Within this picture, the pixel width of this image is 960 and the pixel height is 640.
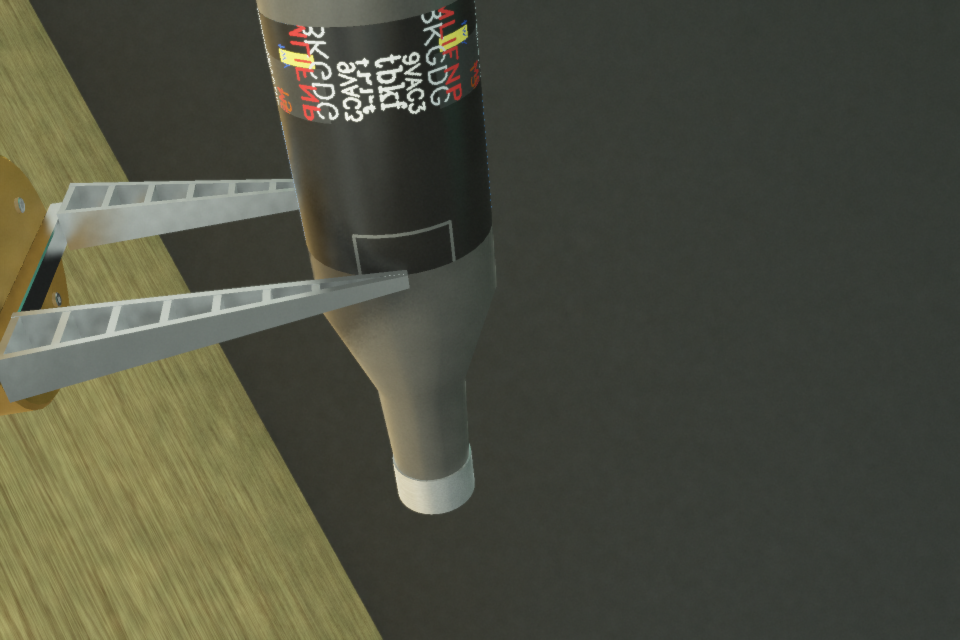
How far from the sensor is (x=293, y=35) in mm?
253

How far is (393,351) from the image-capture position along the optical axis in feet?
1.011

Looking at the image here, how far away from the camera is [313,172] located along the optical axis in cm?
27.7

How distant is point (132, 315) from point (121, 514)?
46.7 centimetres

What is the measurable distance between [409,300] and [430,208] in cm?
3.1

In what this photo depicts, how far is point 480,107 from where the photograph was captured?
0.933 ft

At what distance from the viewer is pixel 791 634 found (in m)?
1.300

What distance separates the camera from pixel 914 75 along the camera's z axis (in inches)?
57.51

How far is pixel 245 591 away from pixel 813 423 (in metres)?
0.840

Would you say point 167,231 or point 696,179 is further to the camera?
point 696,179

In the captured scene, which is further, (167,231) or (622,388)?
(622,388)

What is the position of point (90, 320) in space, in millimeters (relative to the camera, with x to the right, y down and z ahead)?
(-112, 0, 279)

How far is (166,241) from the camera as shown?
145.8cm

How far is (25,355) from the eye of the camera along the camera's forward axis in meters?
0.259

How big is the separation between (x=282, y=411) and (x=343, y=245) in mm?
1145

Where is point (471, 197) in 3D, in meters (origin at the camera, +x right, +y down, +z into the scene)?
(-0.003, -0.036, 0.289)

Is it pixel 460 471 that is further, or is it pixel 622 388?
pixel 622 388
